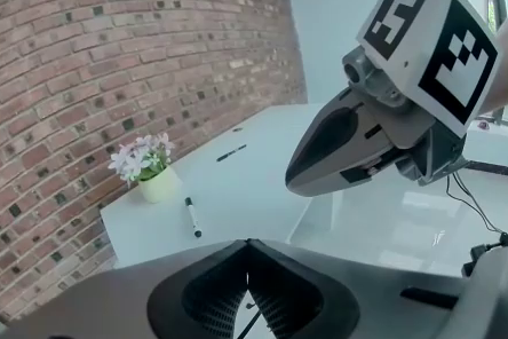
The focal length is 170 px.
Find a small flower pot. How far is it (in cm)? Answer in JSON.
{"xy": [163, 187], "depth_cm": 50.6}
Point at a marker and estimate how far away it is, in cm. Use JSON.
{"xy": [188, 200], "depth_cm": 46.1}
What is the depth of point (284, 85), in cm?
146.0
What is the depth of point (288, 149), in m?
0.627
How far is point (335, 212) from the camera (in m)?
1.113
